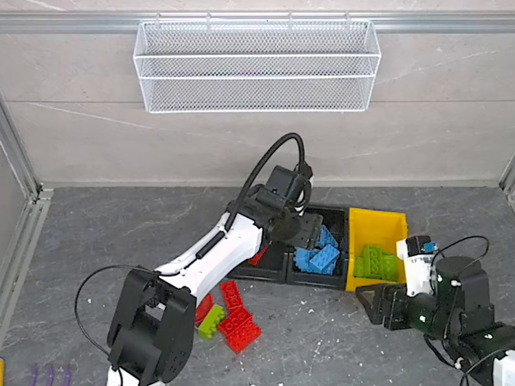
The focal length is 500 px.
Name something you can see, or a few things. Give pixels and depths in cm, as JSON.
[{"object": "white wire mesh basket", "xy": [175, 63], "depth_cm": 91.9}, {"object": "green lego beside arch", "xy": [214, 317], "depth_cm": 97.1}]
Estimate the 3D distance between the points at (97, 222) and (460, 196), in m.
0.87
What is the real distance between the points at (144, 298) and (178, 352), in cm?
8.2
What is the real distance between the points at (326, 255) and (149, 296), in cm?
49.9
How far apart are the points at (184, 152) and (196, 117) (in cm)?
9.7
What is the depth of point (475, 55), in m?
1.00
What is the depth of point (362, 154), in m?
1.20
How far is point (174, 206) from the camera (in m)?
1.20
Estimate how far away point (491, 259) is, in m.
1.10
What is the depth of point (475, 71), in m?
1.03
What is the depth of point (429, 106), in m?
1.09
